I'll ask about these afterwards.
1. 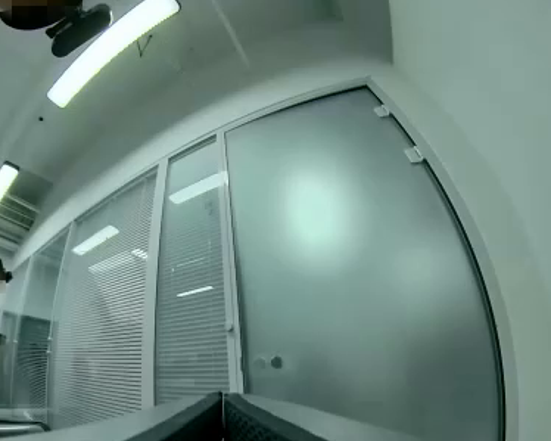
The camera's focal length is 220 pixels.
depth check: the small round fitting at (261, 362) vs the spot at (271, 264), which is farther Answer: the spot at (271, 264)
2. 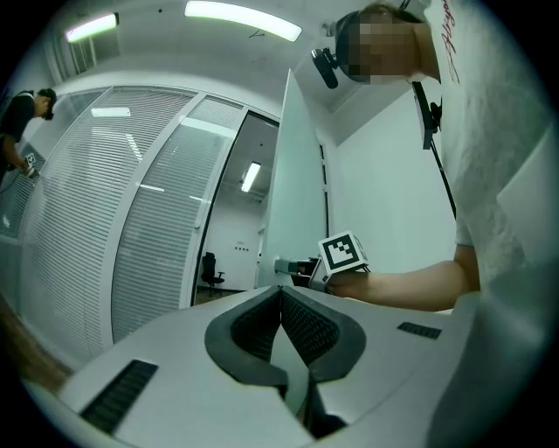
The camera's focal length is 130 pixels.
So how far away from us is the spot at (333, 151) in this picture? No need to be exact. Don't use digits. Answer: one hundred thirty-five centimetres
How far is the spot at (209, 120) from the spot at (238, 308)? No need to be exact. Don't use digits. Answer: one hundred nineteen centimetres
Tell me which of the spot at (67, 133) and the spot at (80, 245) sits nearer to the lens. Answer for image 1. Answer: the spot at (80, 245)
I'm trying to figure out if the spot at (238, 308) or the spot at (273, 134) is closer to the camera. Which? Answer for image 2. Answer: the spot at (238, 308)
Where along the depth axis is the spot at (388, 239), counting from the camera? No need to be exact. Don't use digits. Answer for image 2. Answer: seventy-six centimetres
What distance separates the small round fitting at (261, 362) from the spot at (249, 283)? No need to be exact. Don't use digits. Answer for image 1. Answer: twenty-nine centimetres
